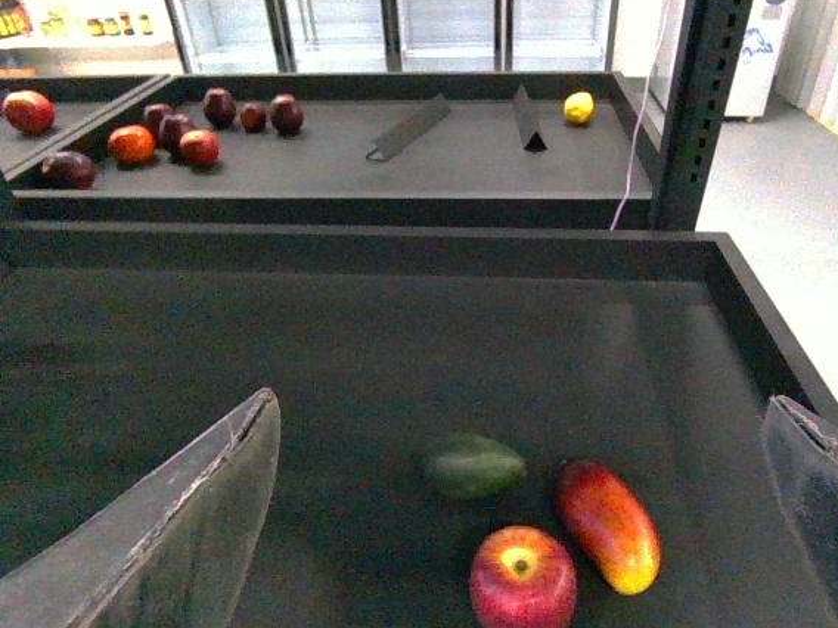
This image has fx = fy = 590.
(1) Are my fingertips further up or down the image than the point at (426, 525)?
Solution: Up
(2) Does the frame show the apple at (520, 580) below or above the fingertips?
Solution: Below
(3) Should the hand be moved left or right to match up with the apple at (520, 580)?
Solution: Right
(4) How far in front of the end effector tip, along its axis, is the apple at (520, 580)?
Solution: Approx. 7.2 in
